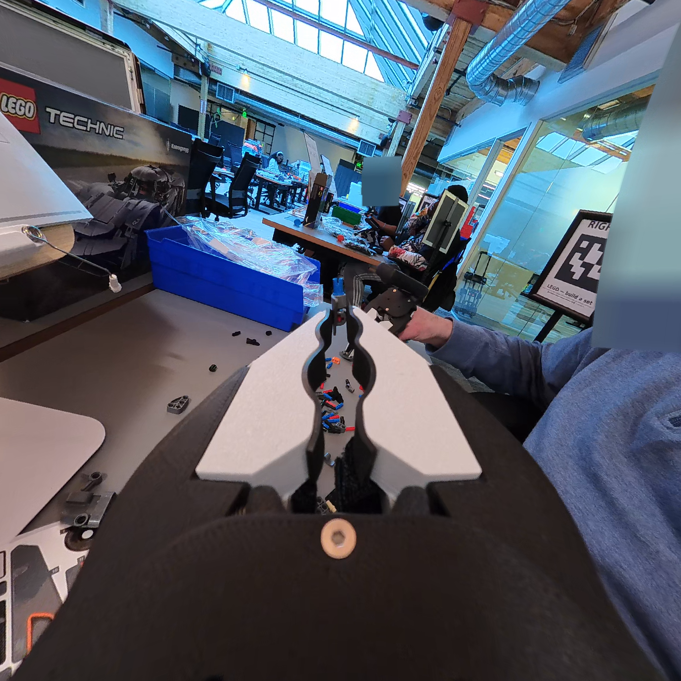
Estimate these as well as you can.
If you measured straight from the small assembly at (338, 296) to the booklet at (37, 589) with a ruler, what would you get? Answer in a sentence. The distance is about 255 millimeters.
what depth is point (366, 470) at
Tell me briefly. Roughly 75 millimeters.
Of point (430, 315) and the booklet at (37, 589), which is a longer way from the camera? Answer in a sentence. Point (430, 315) is more distant.
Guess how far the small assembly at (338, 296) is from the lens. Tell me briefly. 143 millimeters, roughly.
